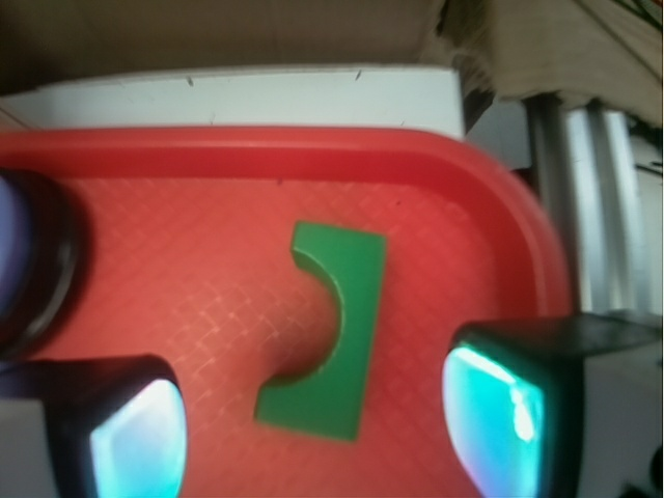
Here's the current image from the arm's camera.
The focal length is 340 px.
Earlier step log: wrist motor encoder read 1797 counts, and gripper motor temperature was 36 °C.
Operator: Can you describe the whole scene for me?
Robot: A red tray with a textured base holds a green block with a curved cutout in one side. A round black object with a bluish-purple face is partly in view at the left edge, and two gripper fingers with shiny bluish-green pads reach in from below. Behind the tray are a white edge, some cardboard and silvery metal bars.
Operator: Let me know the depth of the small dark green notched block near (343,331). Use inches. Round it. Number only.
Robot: 4
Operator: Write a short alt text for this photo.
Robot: Gripper above a green block on a red tray.
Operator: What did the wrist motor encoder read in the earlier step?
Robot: 1797 counts
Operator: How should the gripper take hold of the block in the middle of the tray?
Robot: Close the fingers on its opposite sides.
